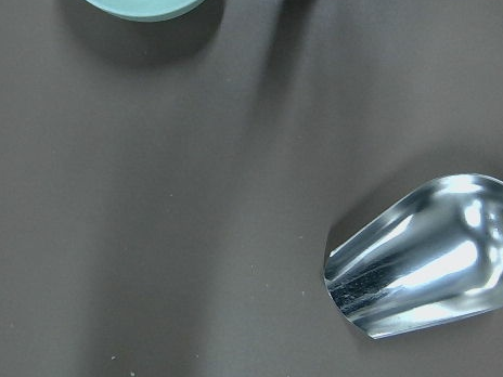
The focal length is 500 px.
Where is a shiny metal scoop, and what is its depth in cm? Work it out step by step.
Position in the image: (454, 250)
Endpoints: (435, 179), (469, 315)
Span in pixels = sqrt((469 - 435)^2 + (315 - 179)^2) = 140 px
Physical span ≈ 10.1 cm
Distance = focal length * physical span / span in pixels = 500 * 10.1 / 140 = 36.1 cm
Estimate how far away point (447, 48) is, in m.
0.394
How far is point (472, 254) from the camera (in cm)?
36.0
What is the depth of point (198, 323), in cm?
38.3
